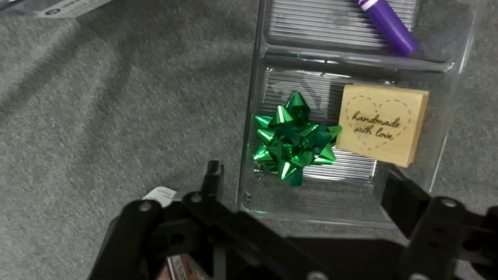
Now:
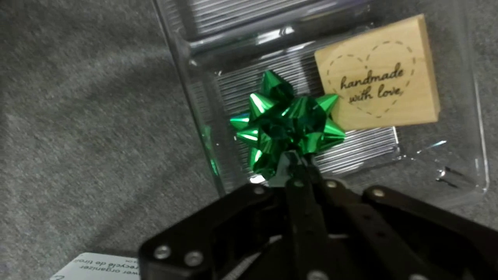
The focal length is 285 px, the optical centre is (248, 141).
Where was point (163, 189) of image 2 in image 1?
[232, 153]
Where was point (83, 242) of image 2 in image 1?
[159, 178]
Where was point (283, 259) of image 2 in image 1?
on the gripper
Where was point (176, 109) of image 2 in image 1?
[260, 95]
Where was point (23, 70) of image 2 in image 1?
[156, 35]
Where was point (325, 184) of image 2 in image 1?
on the gripper
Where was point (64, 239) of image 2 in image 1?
[144, 172]
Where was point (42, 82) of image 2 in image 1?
[167, 48]
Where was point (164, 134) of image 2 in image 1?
[245, 112]
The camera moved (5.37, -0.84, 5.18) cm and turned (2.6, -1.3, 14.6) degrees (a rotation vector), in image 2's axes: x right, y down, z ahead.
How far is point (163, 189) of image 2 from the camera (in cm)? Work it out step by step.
In image 1: (232, 153)
Lens distortion: small
Corrected for the turn = (232, 153) rotated by (-2.6, 1.3, -14.6) degrees = (244, 169)
Shift in x = 244 - 163 = 81 px
Pixels from centre = 244 - 248 = -4 px
Depth = (focal length * move right - pixels from centre * move ahead) / shift = (285 * 5.37 - (-4) * 5.18) / 81 = (1530.45 - (-20.72)) / 81 = 1551.17 / 81 = 19.2 cm
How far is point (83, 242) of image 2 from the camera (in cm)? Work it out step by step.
In image 1: (159, 178)
Lens distortion: small
Corrected for the turn = (159, 178) rotated by (-2.6, 1.3, -14.6) degrees = (179, 211)
Shift in x = 179 - 83 = 96 px
Pixels from centre = 179 - 248 = -69 px
Depth = (focal length * move right - pixels from centre * move ahead) / shift = (285 * 5.37 - (-69) * 5.18) / 96 = (1530.45 - (-357.42)) / 96 = 1887.87 / 96 = 19.7 cm
